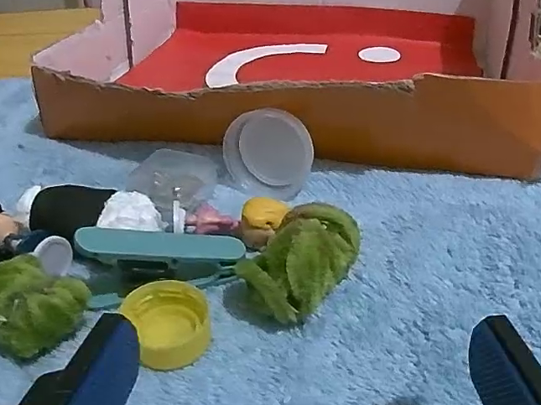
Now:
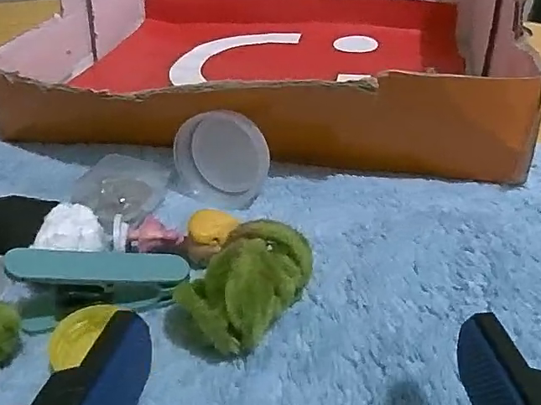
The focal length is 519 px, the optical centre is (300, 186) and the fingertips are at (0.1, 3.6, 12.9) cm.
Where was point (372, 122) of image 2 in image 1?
[404, 123]
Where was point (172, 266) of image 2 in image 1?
[230, 246]
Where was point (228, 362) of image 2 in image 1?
[286, 331]
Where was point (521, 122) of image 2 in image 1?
[540, 124]
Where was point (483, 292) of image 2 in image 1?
[511, 271]
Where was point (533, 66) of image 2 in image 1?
out of view
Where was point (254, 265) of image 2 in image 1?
[312, 241]
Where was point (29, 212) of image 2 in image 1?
[86, 200]
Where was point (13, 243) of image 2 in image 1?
[79, 224]
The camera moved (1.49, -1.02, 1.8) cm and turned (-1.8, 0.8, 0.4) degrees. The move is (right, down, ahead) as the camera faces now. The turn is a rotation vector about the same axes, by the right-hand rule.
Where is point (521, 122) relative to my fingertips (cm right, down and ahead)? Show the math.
Match in image 1: (540, 124)
Lens distortion: too large to triangulate
Depth ~ 20.1 cm
Right of the camera ~ 9.2 cm
Down from the camera ~ -2.7 cm
Offset = (right, down, depth) - fingertips = (9.2, -2.7, 20.1) - (0.1, 3.6, 12.9) = (9.1, -6.3, 7.2) cm
Is that point where the fingertips would close? no
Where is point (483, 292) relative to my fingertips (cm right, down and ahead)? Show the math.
Match in image 1: (511, 271)
Lens distortion: large, but it has little effect on this depth
Corrected for the turn = (511, 271) rotated by (1.8, -0.8, -0.4) degrees = (502, 252)
Parallax in y = 252 - 292 = -40 px
Pixels from centre = 252 - 186 = 66 px
Depth = (focal length * move down - pixels from centre * move ahead) / parallax = (519 * (-1.02) - 66 * 1.8) / (-40) = (-529.38 - 118.8) / (-40) = -648.18 / (-40) = 16.2 cm
Right of the camera ~ 6.1 cm
Down from the camera ~ 3.5 cm
Offset = (right, down, depth) - fingertips = (6.1, 3.5, 16.2) - (0.1, 3.6, 12.9) = (6.0, -0.1, 3.3) cm
Is that point where the fingertips would close? no
